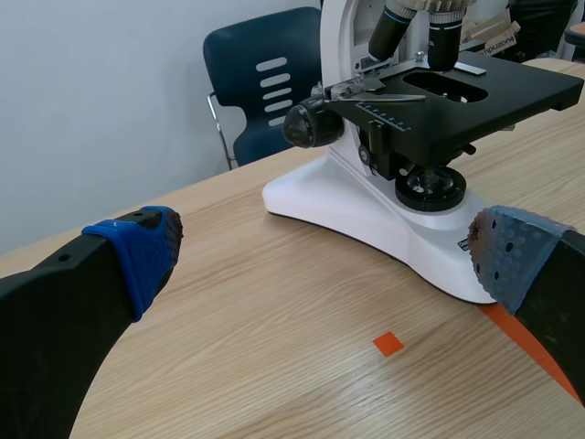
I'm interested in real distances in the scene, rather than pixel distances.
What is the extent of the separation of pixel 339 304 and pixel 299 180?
0.522ft

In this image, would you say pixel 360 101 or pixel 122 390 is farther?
pixel 122 390

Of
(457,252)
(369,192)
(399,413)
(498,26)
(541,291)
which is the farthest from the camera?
(498,26)

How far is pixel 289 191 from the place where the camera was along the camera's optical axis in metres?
0.437

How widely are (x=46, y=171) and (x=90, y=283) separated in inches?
39.70

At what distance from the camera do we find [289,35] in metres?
1.209

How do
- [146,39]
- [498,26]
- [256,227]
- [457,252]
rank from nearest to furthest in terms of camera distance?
[457,252]
[256,227]
[146,39]
[498,26]

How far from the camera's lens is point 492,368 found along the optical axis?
28.6cm

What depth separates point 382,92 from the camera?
0.954ft

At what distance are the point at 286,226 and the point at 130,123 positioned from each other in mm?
815

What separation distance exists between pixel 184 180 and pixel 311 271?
39.09 inches

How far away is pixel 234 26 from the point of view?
3.820 ft

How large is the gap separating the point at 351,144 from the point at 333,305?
171mm

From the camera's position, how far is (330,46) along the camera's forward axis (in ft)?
1.114

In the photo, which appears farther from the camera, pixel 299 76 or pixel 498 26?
pixel 498 26

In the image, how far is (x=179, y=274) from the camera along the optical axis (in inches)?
16.99

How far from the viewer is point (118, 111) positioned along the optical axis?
1014mm

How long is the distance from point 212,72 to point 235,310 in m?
0.982

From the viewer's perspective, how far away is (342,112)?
0.307 metres

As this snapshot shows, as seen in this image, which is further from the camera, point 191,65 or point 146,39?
point 191,65

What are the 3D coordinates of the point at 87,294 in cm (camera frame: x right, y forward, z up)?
(-4.5, 7.7, -1.5)

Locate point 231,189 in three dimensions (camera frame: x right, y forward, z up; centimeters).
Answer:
(-9.8, 55.5, 5.6)

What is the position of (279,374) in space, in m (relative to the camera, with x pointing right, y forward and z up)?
(-0.014, 0.314, -0.130)
